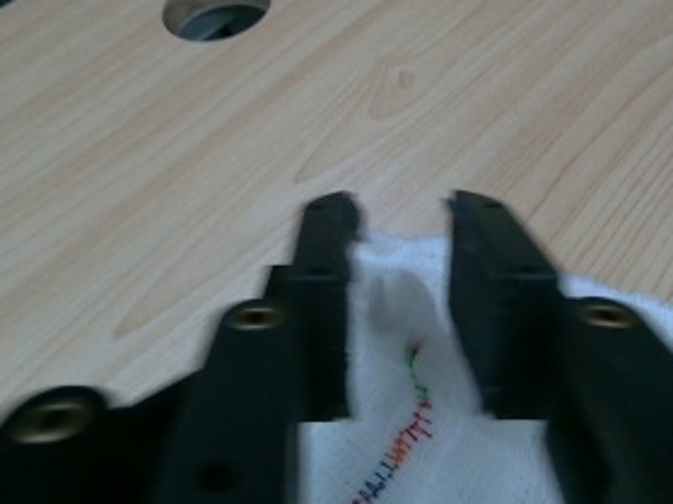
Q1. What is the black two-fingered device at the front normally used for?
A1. It is a gripper, normally used for grasping and holding objects.

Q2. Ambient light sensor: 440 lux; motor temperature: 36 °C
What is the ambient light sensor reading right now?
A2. The ambient light sensor reads 440 lux.

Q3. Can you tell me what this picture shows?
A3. A black robot gripper is over a white cloth with a line of colourful stitching, on a pale wood-grain surface with a round hole in it.

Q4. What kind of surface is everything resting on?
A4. It is a light-coloured surface with a wood grain pattern.

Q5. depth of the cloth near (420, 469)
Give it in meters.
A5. 0.119m

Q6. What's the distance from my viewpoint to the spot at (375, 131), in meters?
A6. 0.192m

